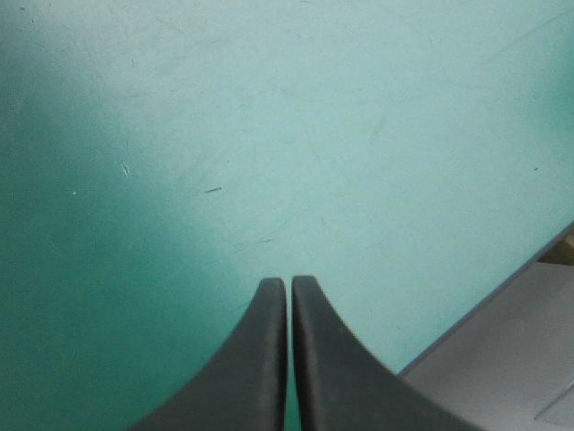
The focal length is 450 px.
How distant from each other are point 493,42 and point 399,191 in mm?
111

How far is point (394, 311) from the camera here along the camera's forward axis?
0.728 ft

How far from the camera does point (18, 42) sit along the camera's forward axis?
27.8cm

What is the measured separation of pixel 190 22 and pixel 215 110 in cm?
6.6

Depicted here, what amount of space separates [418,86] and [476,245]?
95mm

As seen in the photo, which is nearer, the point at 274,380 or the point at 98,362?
the point at 274,380

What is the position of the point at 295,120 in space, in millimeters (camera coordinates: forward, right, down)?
(255, 5, -54)

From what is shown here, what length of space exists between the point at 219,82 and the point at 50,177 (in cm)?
10.9

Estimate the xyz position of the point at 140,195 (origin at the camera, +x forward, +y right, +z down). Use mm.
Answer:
(246, -80, -11)

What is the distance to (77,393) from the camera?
218 millimetres

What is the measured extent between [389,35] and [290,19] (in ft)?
0.20

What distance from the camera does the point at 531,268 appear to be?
227mm

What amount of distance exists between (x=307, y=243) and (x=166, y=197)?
0.08 metres

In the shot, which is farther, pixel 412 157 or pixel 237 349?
pixel 412 157

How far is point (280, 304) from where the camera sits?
0.329 ft

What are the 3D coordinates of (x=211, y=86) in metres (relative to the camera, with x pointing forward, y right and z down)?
(0.264, -0.045, -0.077)

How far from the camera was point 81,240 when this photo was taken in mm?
239

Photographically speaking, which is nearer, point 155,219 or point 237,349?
point 237,349

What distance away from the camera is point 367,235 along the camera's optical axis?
0.765 feet

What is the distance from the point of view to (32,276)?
9.23 inches

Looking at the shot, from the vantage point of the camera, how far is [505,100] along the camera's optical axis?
0.829ft
